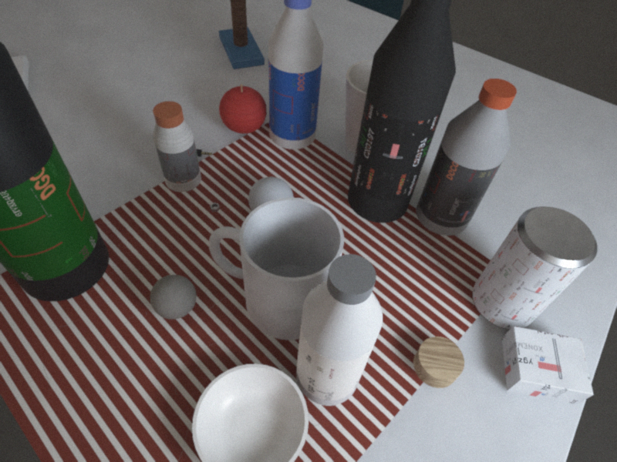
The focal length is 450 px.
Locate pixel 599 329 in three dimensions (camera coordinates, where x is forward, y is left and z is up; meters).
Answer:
(0.466, -0.302, -0.103)

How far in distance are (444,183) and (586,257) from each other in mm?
155

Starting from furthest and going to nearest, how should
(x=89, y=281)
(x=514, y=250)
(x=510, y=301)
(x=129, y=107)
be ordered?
(x=129, y=107) → (x=89, y=281) → (x=510, y=301) → (x=514, y=250)

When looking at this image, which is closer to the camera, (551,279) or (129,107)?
(551,279)

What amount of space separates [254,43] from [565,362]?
0.629 m

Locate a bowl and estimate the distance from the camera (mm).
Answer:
[251, 417], 387 mm

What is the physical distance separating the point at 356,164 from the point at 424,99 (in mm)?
119

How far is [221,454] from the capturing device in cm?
36.3

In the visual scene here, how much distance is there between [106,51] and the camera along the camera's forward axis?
0.727 meters

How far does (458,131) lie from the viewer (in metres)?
0.437

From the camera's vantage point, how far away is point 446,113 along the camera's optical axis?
2.221ft

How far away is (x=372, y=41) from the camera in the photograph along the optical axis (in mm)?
794

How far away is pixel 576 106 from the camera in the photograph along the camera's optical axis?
70.8 cm

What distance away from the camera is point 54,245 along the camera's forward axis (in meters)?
0.393

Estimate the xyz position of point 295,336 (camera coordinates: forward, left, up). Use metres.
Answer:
(0.432, 0.013, -0.101)

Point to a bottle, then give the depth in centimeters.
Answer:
[176,147], 49.3 centimeters

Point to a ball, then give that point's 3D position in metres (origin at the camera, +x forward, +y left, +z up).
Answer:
[173,296], at (0.414, 0.125, -0.061)

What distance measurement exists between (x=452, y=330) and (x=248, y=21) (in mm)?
648

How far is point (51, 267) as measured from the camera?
40.8 cm

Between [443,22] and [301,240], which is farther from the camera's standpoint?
[301,240]
